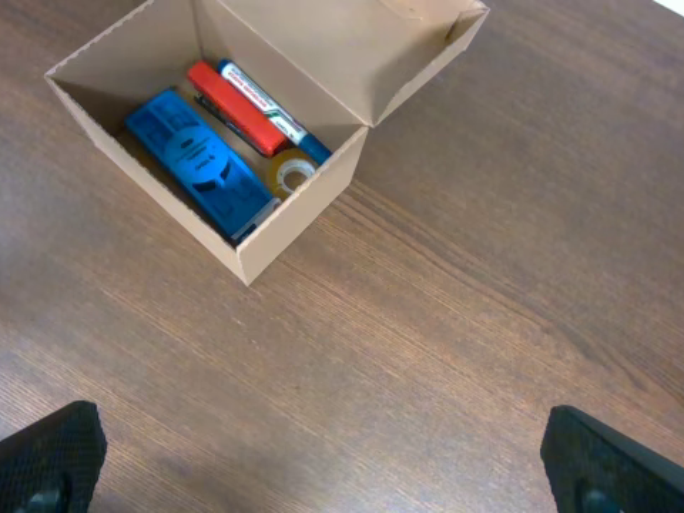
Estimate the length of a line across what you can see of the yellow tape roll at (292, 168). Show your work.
Physical size: about 4.4 cm
Opposite edges: (269, 187), (305, 155)
Apparent size = sqrt((305 - 269)^2 + (187 - 155)^2) = 48 px
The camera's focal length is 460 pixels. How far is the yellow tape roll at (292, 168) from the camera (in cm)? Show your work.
Depth = focal length * physical size / apparent size = 460 * 4.4 / 48 = 42.2 cm
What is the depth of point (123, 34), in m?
0.344
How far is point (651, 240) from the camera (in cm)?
44.6
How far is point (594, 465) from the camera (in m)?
0.077
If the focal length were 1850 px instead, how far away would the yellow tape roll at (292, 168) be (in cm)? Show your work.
Depth = focal length * physical size / apparent size = 1850 * 4.4 / 48 = 169.6 cm
